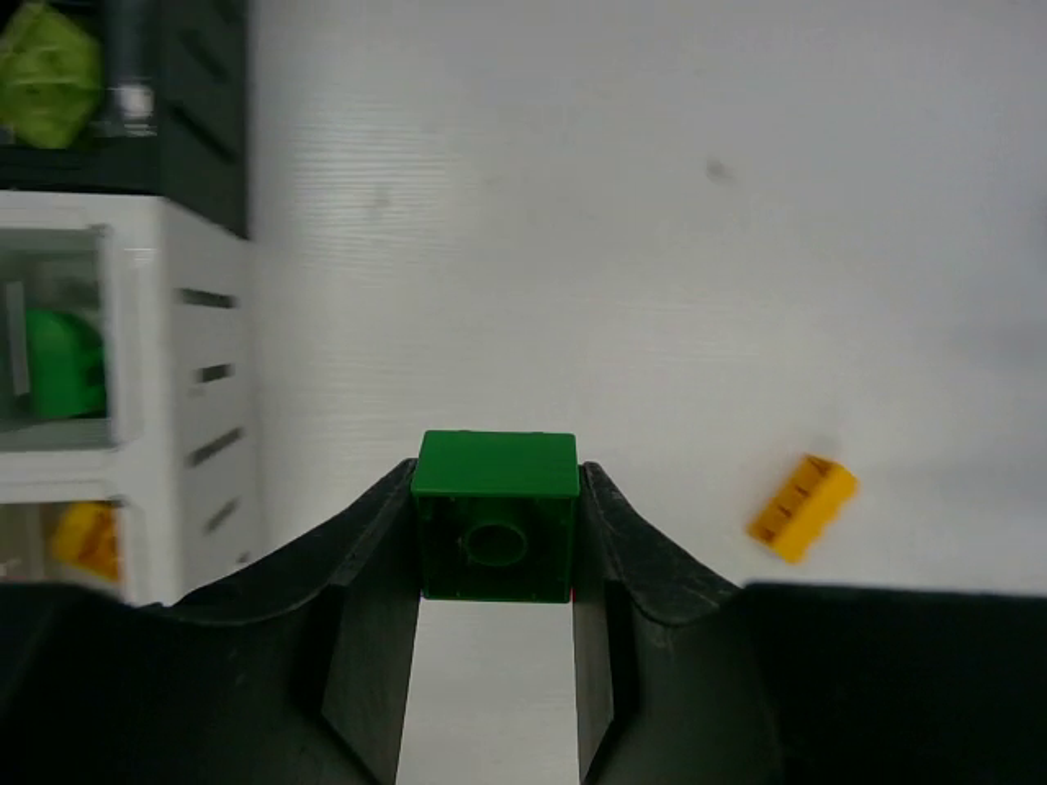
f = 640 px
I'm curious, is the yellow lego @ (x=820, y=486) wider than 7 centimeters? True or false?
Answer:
false
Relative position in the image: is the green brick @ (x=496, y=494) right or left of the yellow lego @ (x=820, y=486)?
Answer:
left
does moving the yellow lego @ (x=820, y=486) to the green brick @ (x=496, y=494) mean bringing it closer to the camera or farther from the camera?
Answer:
closer
